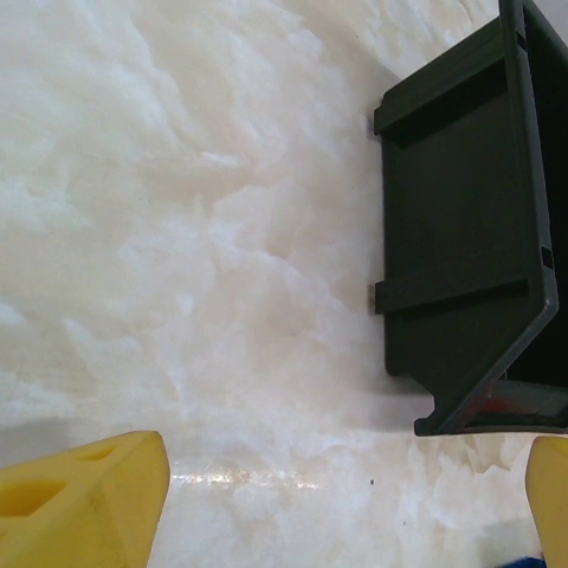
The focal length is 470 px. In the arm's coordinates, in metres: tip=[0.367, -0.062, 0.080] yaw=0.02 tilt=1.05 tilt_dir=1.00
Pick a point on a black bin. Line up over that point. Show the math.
Black bin: pixel (512, 296)
Where the gripper would land: (192, 456)
Error right in the picture ≈ 0.073 m
Error up in the picture ≈ 0.052 m
Picture right, in the arm's axes = (cos(yaw), sin(yaw)) = (cos(0.02), sin(0.02)) = (1.000, 0.020)
Picture up, in the arm's axes = (-sin(yaw), cos(yaw)) = (-0.020, 1.000)
Move = error right × picture right + error up × picture up = 0.073 × (1.000, 0.020) + 0.052 × (-0.020, 1.000) = (0.072, 0.053) m
Target = tip + move = (0.367, -0.062) + (0.072, 0.053) = (0.439, -0.009) m
Length of the move = √(0.072² + 0.053²) = 0.089 m
Lined up already (within 0.02 m)? 0.089 ≥ 0.02, so no
